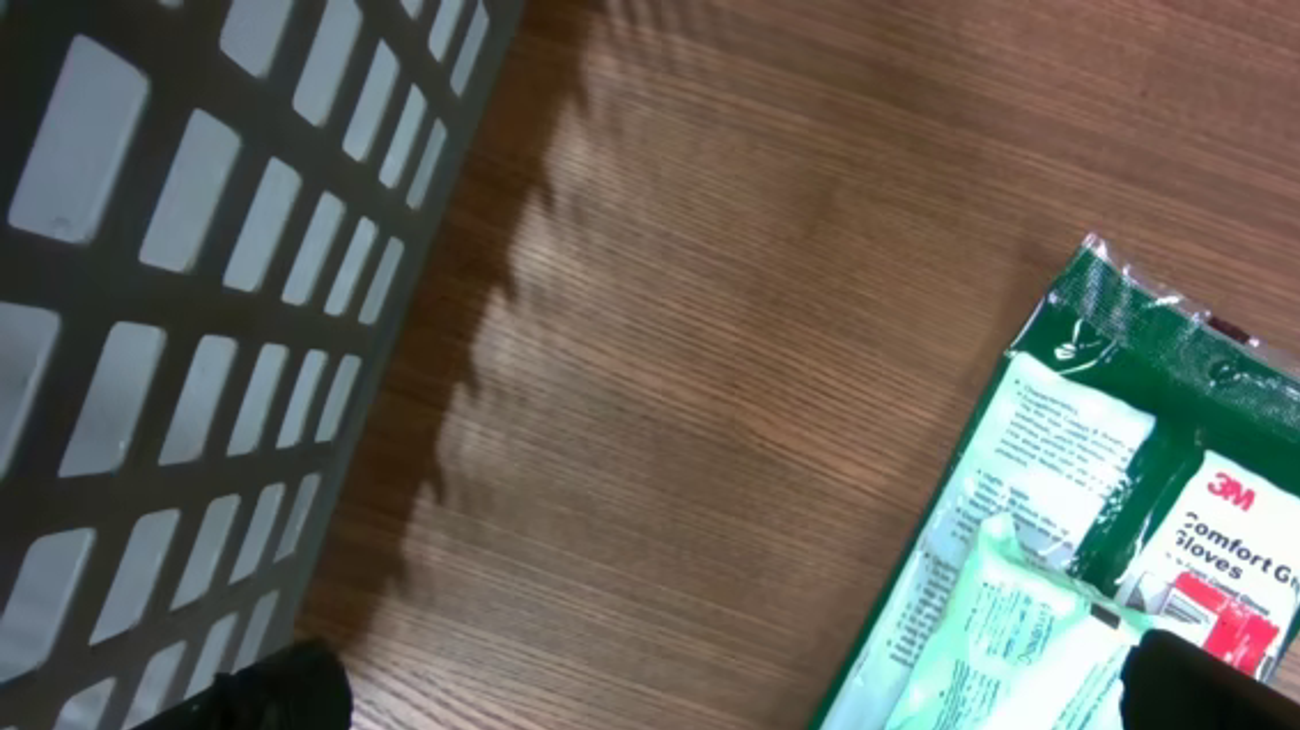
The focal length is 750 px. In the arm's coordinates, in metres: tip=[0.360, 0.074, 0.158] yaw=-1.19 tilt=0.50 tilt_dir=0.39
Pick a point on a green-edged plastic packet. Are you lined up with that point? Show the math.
Green-edged plastic packet: at (1181, 462)
Spot straight below the gripper: (735, 529)
Gap right in the image ≈ 0.153 m
Gap up in the image ≈ 0.027 m
Image right, in the arm's axes = (cos(yaw), sin(yaw)) = (cos(-1.19), sin(-1.19)) = (0.372, -0.928)
Image up, in the arm's axes = (-sin(yaw), cos(yaw)) = (0.928, 0.372)
Move = gap right × image right + gap up × image up = 0.153 × (0.372, -0.928) + 0.027 × (0.928, 0.372) = (0.082, -0.132) m
New position = tip + move = (0.360, 0.074) + (0.082, -0.132) = (0.442, -0.058) m
Distance to move = √(0.082² + (-0.132)²) = 0.155 m
Lined up (within 0.02 m)? 0.155 ≥ 0.02, so no
